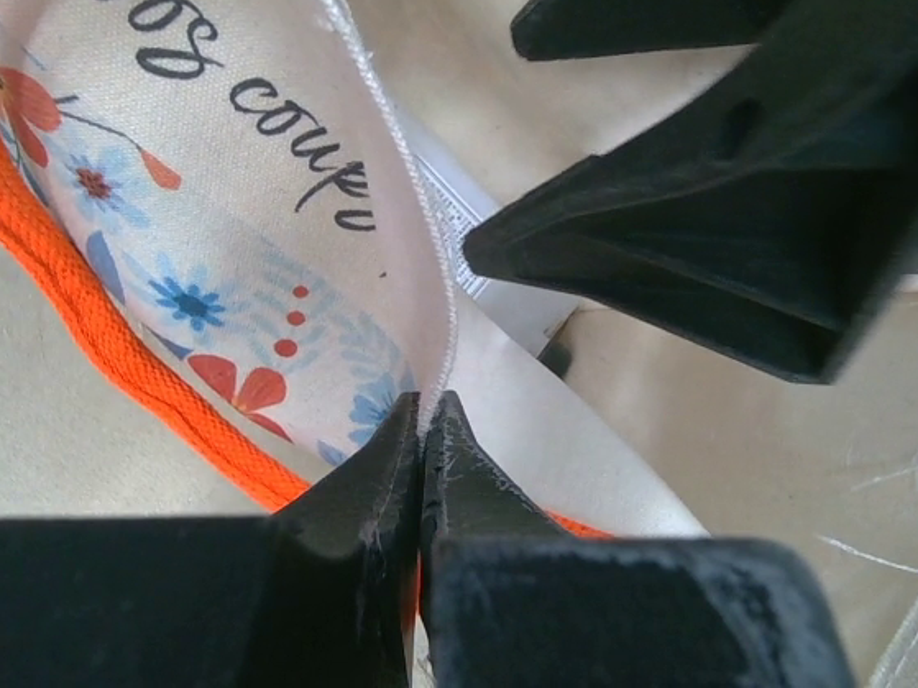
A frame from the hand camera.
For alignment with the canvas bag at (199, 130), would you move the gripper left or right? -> left
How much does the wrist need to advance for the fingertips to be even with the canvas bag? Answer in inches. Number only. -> 1.2
